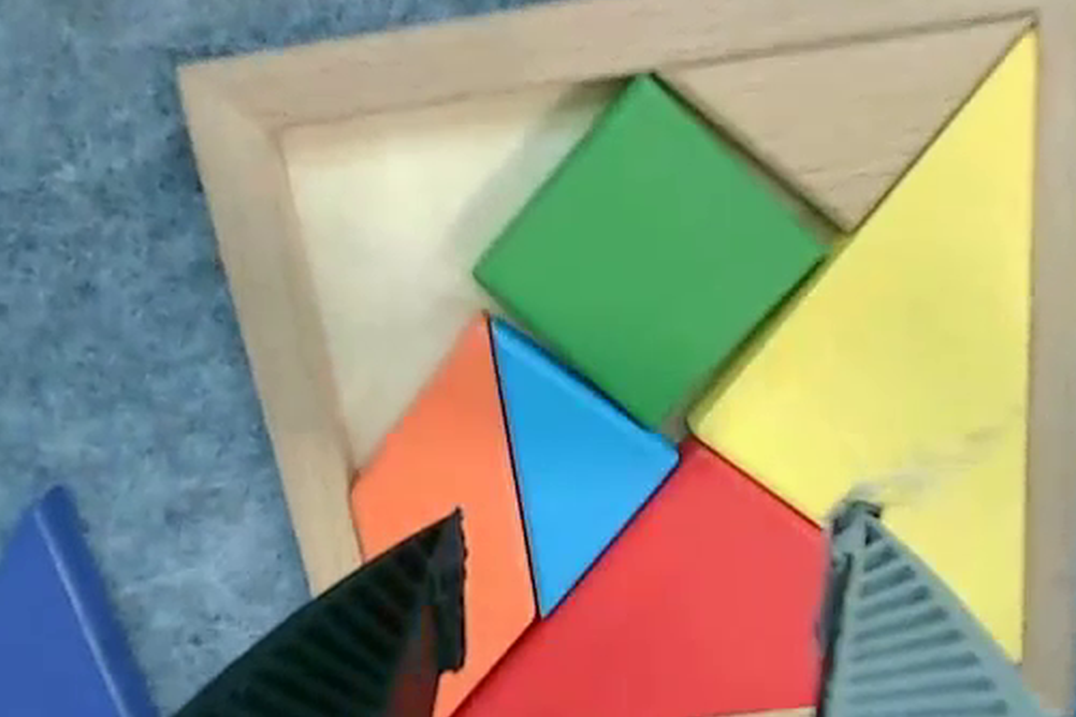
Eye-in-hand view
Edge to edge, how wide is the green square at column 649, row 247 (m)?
approx. 0.035 m

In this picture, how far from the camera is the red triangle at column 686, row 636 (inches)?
approx. 6.0 in

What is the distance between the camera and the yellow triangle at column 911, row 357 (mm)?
approx. 137 mm

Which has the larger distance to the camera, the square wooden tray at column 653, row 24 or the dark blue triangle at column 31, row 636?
the dark blue triangle

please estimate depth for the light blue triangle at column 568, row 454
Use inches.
approx. 5.6 in

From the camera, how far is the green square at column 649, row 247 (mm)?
approx. 131 mm

